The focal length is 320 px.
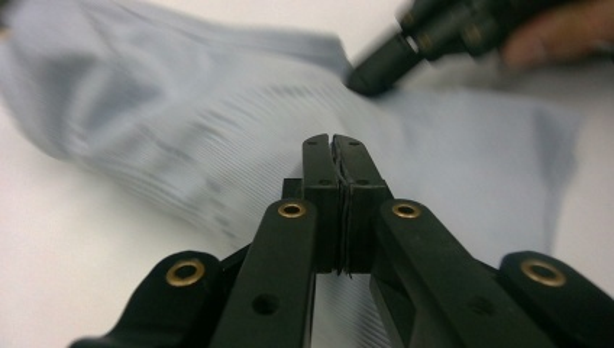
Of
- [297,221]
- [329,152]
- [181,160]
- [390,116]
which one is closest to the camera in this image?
[297,221]

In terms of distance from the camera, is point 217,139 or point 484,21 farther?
point 484,21

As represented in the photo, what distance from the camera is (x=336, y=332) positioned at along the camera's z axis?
11.2 centimetres

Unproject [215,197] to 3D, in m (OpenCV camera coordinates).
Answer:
(-0.035, 0.009, 0.120)

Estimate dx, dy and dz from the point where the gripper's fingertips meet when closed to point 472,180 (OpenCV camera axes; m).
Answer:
(0.072, 0.001, 0.044)

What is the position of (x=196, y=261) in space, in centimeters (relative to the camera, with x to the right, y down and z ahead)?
(-2.3, 1.8, 6.5)

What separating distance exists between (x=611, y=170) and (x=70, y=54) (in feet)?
0.937

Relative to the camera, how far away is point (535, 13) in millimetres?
149

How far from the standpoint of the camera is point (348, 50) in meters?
0.243

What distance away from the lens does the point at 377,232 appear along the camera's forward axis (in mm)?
78

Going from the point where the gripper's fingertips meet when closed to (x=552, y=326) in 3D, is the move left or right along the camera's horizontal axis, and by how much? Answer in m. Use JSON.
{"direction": "right", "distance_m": 0.031}

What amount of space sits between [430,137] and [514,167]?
45 mm

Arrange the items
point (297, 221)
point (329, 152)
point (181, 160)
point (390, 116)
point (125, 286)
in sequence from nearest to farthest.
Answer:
1. point (297, 221)
2. point (329, 152)
3. point (181, 160)
4. point (125, 286)
5. point (390, 116)

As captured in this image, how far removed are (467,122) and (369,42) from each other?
11.2 cm

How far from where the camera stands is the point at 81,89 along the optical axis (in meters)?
0.161

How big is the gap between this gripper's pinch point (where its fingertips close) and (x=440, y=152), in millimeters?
80

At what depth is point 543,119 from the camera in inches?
6.86

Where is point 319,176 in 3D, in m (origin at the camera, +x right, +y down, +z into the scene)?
(0.003, 0.001, 0.089)

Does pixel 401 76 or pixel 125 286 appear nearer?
pixel 125 286

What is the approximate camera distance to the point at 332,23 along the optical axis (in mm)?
265

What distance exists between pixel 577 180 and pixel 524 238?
0.055 metres

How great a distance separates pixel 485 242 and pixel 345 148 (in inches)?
3.13

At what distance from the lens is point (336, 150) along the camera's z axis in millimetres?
112

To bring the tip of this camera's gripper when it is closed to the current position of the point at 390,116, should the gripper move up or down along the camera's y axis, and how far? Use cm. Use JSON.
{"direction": "up", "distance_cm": 3.3}

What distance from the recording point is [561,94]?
0.649 feet

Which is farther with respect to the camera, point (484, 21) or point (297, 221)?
point (484, 21)

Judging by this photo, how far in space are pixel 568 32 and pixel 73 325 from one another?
0.867ft
